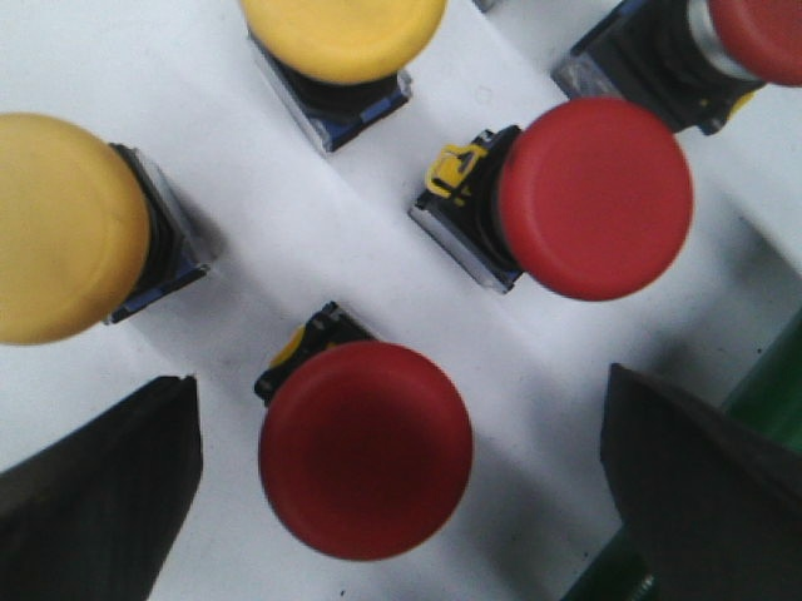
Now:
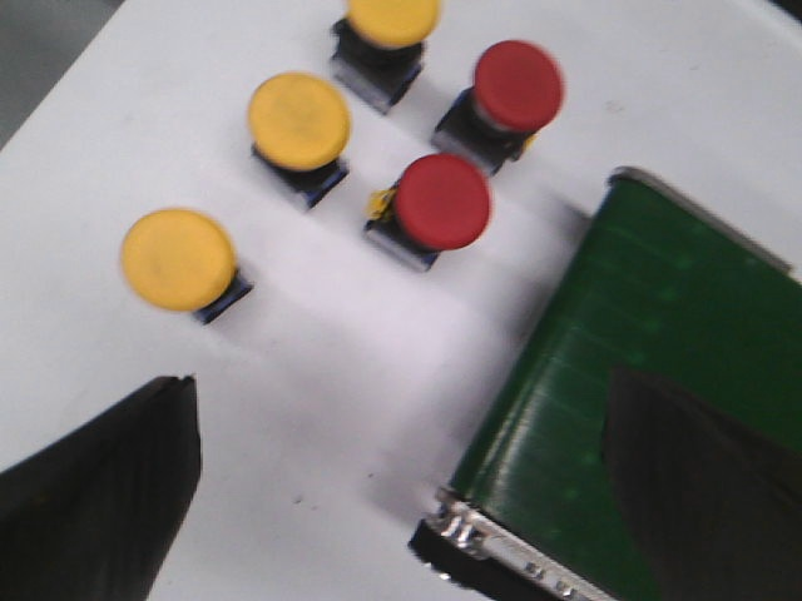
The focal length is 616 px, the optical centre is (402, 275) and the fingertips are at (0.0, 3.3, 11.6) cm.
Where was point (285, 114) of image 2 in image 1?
out of view
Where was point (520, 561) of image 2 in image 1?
out of view
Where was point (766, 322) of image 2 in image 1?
out of view
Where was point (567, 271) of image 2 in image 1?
[758, 359]
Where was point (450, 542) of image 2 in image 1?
out of view
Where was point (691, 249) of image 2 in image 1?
out of view
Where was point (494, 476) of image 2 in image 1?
out of view
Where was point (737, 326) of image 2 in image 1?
out of view
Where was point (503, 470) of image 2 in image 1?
out of view
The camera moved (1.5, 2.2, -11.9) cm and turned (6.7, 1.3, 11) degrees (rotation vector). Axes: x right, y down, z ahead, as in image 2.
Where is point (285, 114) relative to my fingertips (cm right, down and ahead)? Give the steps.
Match in image 1: out of view, so can't triangulate
Estimated depth ≈ 22.8 cm
Right of the camera = (x − centre x) × depth ÷ focal length = (285 − 402) × 22.8 ÷ 616 = -4.3 cm
Down from the camera = (y − centre y) × depth ÷ focal length = (114 − 275) × 22.8 ÷ 616 = -6.0 cm
Offset = (right, down, depth) − fingertips = (-4.3, -6.0, 22.8) − (0.0, 3.3, 11.6) = (-4.3, -9.3, 11.2) cm
Between the fingers? no
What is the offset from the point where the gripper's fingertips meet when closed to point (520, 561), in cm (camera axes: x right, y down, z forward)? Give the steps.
Match in image 1: out of view, so can't triangulate
Estimated depth ≈ 23.6 cm
Right of the camera = (x − centre x) × depth ÷ focal length = (520 − 402) × 23.6 ÷ 616 = 4.5 cm
Down from the camera = (y − centre y) × depth ÷ focal length = (561 − 275) × 23.6 ÷ 616 = 11.0 cm
Offset = (right, down, depth) − fingertips = (4.5, 11.0, 23.6) − (0.0, 3.3, 11.6) = (4.5, 7.7, 12.0) cm
Between the fingers? no
